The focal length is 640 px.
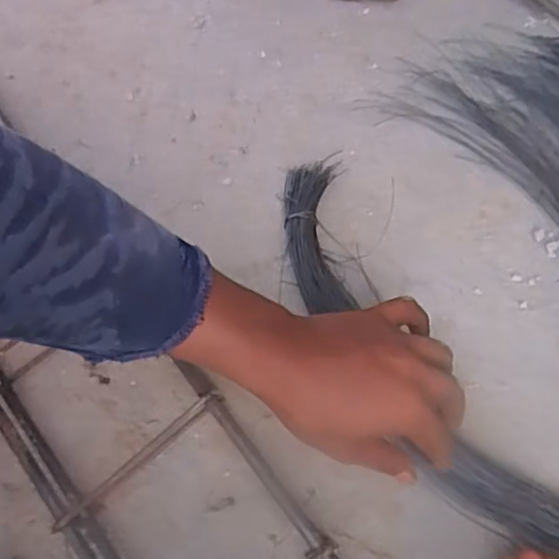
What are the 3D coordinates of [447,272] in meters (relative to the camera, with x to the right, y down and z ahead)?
(0.144, -0.006, 0.559)

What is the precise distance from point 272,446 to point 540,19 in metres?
0.489

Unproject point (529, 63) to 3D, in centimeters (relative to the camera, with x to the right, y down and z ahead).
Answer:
(23.9, -20.8, 61.7)

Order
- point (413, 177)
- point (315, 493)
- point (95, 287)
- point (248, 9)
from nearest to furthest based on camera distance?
point (95, 287), point (315, 493), point (413, 177), point (248, 9)

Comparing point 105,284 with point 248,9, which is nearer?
point 105,284

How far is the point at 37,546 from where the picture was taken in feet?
1.600

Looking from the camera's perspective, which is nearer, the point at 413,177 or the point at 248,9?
the point at 413,177

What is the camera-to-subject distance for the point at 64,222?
12.36 inches

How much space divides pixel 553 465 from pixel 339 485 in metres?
0.165

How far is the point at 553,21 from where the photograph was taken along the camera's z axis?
636 millimetres

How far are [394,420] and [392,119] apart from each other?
0.997ft

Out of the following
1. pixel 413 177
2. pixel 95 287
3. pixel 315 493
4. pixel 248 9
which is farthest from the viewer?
pixel 248 9

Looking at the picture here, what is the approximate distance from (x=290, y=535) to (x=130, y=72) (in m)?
0.450

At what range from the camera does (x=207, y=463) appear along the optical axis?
50.8 cm

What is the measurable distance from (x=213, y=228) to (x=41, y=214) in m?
0.272

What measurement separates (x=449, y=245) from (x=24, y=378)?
0.380 metres

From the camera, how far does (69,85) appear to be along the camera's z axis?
24.31 inches

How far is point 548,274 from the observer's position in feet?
1.827

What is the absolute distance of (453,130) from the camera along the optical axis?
23.50 inches

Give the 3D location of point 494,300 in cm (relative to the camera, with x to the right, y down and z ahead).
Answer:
(18.2, 1.7, 55.3)

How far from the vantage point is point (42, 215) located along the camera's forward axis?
0.304 m

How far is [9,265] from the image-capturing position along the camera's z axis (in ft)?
1.006
